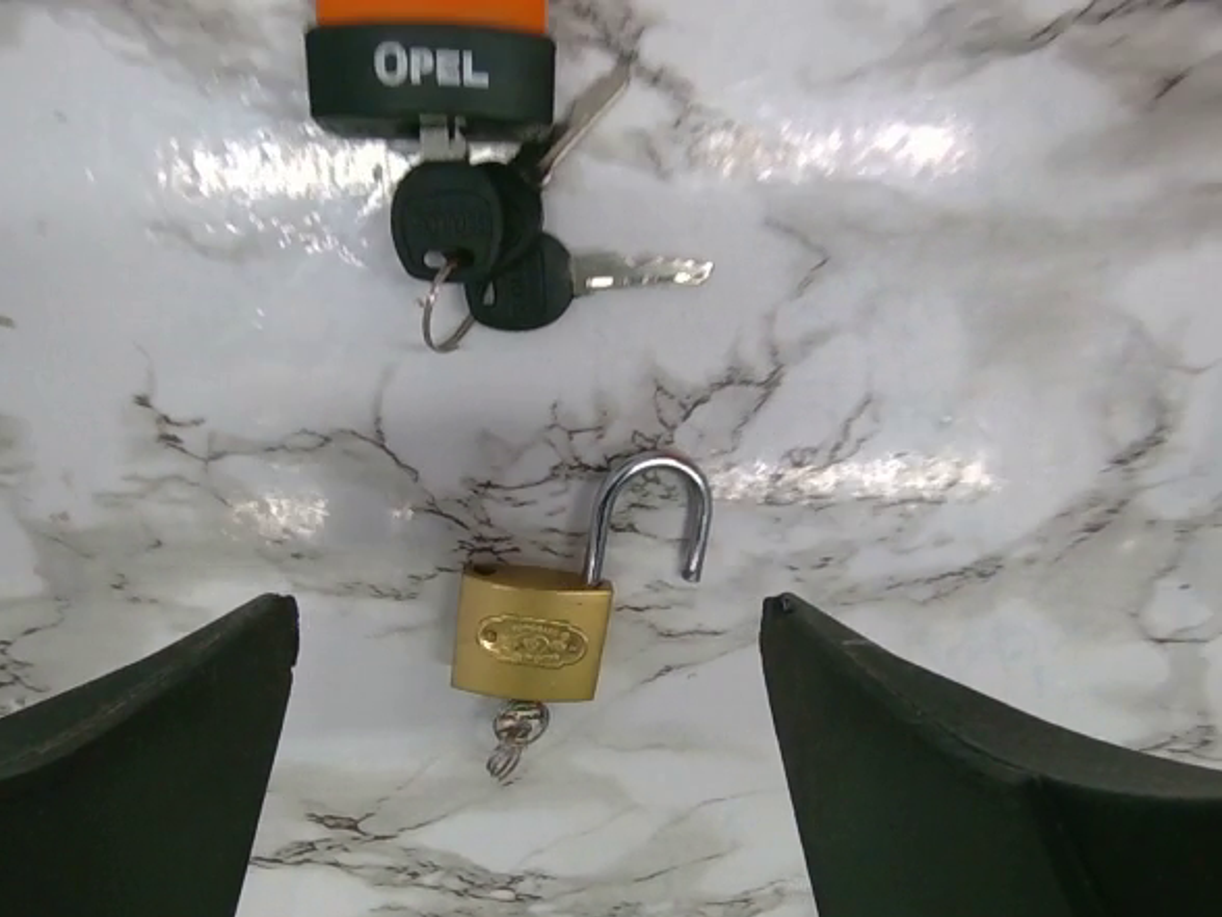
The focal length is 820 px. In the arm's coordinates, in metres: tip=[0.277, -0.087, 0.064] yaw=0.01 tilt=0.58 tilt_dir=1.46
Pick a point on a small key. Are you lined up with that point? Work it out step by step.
Small key: pixel (447, 217)
Where the gripper would land: (518, 521)
Gap right in the image ≈ -0.014 m
Gap up in the image ≈ 0.069 m
Image right, in the arm's axes = (cos(yaw), sin(yaw)) = (cos(0.01), sin(0.01)) = (1.000, 0.010)
Image up, in the arm's axes = (-sin(yaw), cos(yaw)) = (-0.010, 1.000)
Move = gap right * image right + gap up * image up = -0.014 * (1.000, 0.010) + 0.069 * (-0.010, 1.000) = (-0.015, 0.069) m
Goal = tip + move = (0.277, -0.087) + (-0.015, 0.069) = (0.262, -0.018) m
Length of the move = sqrt((-0.015)^2 + 0.069^2) = 0.071 m
Lined up (within 0.02 m)? 0.071 >= 0.02, so no
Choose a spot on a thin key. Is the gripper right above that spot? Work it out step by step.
Thin key: pixel (537, 161)
Where the gripper would land: (518, 521)
Gap right in the image ≈ 0.005 m
Gap up in the image ≈ 0.081 m
Image right, in the arm's axes = (cos(yaw), sin(yaw)) = (cos(0.01), sin(0.01)) = (1.000, 0.010)
Image up, in the arm's axes = (-sin(yaw), cos(yaw)) = (-0.010, 1.000)
Move = gap right * image right + gap up * image up = 0.005 * (1.000, 0.010) + 0.081 * (-0.010, 1.000) = (0.004, 0.081) m
Goal = tip + move = (0.277, -0.087) + (0.004, 0.081) = (0.281, -0.006) m
Length of the move = sqrt(0.004^2 + 0.081^2) = 0.081 m
Lined up (within 0.02 m)? 0.081 >= 0.02, so no
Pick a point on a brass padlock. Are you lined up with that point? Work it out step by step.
Brass padlock: pixel (530, 624)
Where the gripper would land: (518, 521)
Gap right in the image ≈ 0.002 m
Gap up in the image ≈ -0.022 m
Image right, in the arm's axes = (cos(yaw), sin(yaw)) = (cos(0.01), sin(0.01)) = (1.000, 0.010)
Image up, in the arm's axes = (-sin(yaw), cos(yaw)) = (-0.010, 1.000)
Move = gap right * image right + gap up * image up = 0.002 * (1.000, 0.010) + (-0.022) * (-0.010, 1.000) = (0.002, -0.022) m
Goal = tip + move = (0.277, -0.087) + (0.002, -0.022) = (0.279, -0.109) m
Length of the move = sqrt(0.002^2 + (-0.022)^2) = 0.022 m
Lined up (within 0.02 m)? 0.022 >= 0.02, so no
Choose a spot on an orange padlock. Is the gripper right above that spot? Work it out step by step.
Orange padlock: pixel (397, 67)
Where the gripper would land: (518, 521)
Gap right in the image ≈ -0.021 m
Gap up in the image ≈ 0.095 m
Image right, in the arm's axes = (cos(yaw), sin(yaw)) = (cos(0.01), sin(0.01)) = (1.000, 0.010)
Image up, in the arm's axes = (-sin(yaw), cos(yaw)) = (-0.010, 1.000)
Move = gap right * image right + gap up * image up = -0.021 * (1.000, 0.010) + 0.095 * (-0.010, 1.000) = (-0.022, 0.095) m
Goal = tip + move = (0.277, -0.087) + (-0.022, 0.095) = (0.255, 0.008) m
Length of the move = sqrt((-0.022)^2 + 0.095^2) = 0.098 m
Lined up (within 0.02 m)? 0.098 >= 0.02, so no
